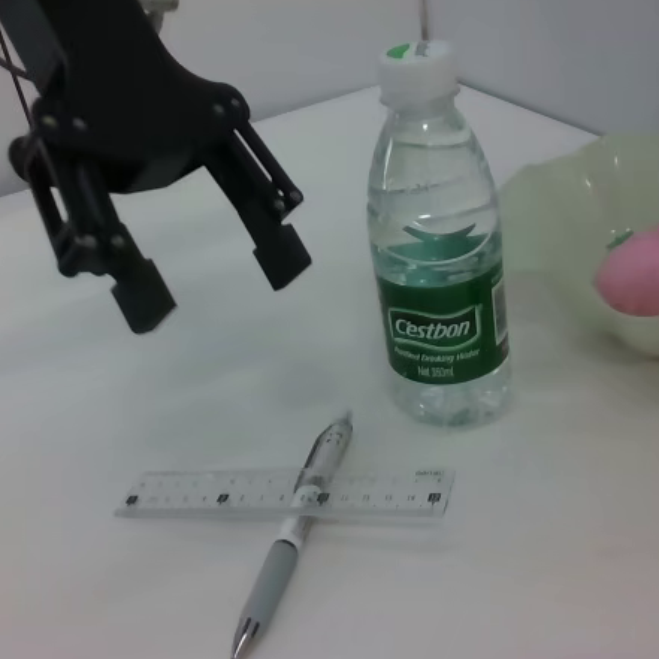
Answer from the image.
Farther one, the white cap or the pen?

the pen

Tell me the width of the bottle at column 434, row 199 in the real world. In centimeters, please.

5.7 cm

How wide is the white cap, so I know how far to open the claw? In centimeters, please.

3.1 cm

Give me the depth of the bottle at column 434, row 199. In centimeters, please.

38.6 cm

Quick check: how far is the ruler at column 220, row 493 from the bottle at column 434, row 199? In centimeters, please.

17.1 cm

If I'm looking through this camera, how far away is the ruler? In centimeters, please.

42.9 cm

